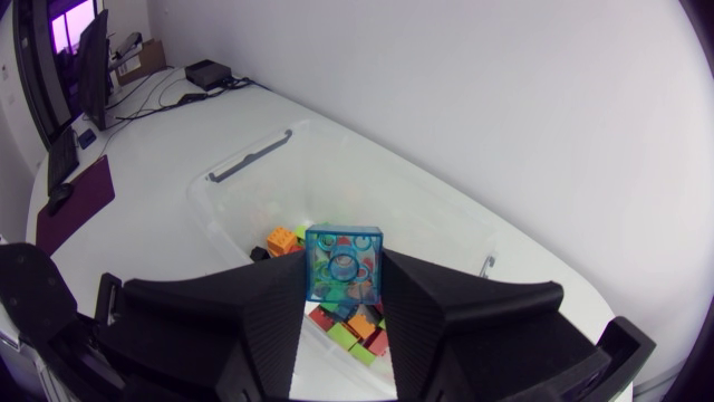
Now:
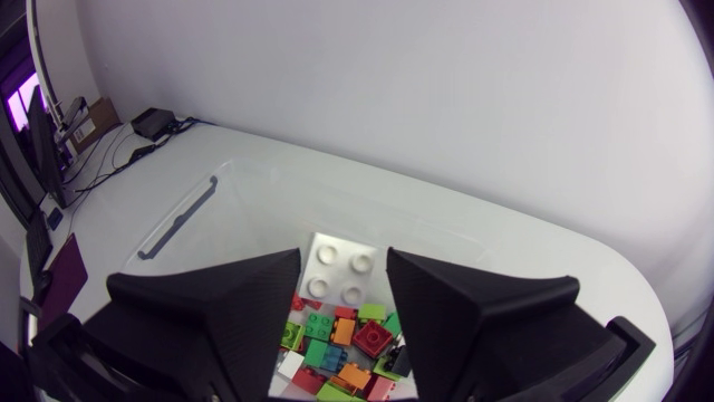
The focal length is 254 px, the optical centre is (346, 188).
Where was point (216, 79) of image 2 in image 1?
[284, 50]
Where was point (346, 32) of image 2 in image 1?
[416, 42]
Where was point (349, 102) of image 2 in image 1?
[403, 101]
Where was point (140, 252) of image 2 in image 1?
[210, 174]
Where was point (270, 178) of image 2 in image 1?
[339, 142]
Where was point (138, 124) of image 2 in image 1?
[193, 71]
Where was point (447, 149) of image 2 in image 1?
[476, 162]
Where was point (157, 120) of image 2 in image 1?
[215, 72]
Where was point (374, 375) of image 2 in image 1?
[378, 329]
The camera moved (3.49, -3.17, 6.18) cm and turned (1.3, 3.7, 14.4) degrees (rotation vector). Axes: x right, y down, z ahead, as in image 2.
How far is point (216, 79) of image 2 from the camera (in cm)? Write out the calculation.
Match in image 1: (284, 50)
Lens distortion: too large to triangulate
Depth by eye ~ 56.7 cm
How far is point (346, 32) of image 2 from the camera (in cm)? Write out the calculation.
Match in image 1: (416, 42)
Lens distortion: too large to triangulate
Depth by eye ~ 36.0 cm
